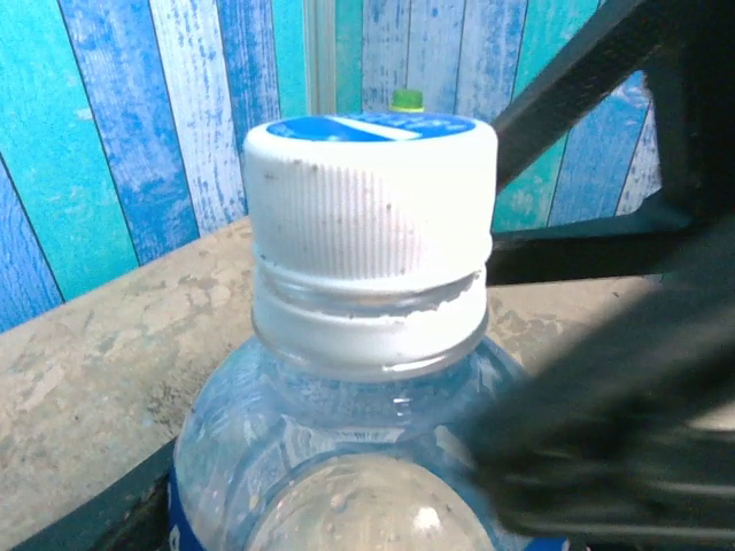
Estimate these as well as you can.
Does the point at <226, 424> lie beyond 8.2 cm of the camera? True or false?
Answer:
false
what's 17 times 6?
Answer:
17 times 6 is 102.
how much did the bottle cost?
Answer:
Can't tell the price from a photo.
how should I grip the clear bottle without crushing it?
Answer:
by the rigid cap or neck, with light force
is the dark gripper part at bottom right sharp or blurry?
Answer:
blurry, out of focus
